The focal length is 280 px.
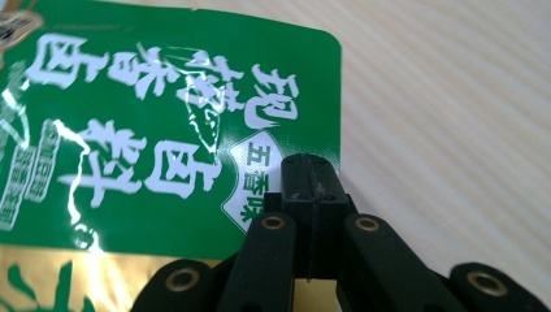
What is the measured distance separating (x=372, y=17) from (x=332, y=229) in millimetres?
117

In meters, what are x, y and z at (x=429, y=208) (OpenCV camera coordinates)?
(0.066, 0.022, 0.120)

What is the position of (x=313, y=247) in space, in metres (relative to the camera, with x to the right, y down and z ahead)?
(0.010, 0.025, 0.076)

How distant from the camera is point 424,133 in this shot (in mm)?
128

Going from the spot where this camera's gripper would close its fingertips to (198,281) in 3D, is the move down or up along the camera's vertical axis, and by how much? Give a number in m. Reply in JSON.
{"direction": "down", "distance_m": 0.018}

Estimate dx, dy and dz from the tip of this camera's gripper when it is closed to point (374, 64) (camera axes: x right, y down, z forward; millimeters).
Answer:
(39, -51, 24)

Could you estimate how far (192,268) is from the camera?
0.058 m

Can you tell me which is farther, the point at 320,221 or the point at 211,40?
the point at 211,40

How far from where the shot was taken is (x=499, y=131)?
0.430 ft

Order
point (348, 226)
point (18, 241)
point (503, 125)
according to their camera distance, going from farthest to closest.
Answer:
point (503, 125) → point (18, 241) → point (348, 226)

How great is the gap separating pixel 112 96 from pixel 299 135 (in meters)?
0.084

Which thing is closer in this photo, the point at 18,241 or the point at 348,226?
the point at 348,226

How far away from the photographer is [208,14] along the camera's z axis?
0.137 meters

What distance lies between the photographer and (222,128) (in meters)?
0.125

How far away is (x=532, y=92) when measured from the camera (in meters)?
0.138

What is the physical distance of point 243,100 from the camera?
0.128 meters

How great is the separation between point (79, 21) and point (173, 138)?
0.240ft

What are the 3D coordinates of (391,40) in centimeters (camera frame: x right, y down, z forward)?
(5.8, -5.7, 14.0)

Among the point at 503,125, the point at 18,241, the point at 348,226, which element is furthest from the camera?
the point at 503,125

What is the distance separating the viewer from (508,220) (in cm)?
12.0

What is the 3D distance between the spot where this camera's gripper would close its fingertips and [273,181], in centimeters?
1.6

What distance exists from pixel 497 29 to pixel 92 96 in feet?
0.661

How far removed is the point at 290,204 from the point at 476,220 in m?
0.095

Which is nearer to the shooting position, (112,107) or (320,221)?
(320,221)

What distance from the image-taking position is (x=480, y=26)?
0.479ft

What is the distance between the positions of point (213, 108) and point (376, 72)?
0.079m

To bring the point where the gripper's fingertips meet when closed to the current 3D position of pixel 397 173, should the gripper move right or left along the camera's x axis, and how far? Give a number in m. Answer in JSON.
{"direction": "right", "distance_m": 0.044}
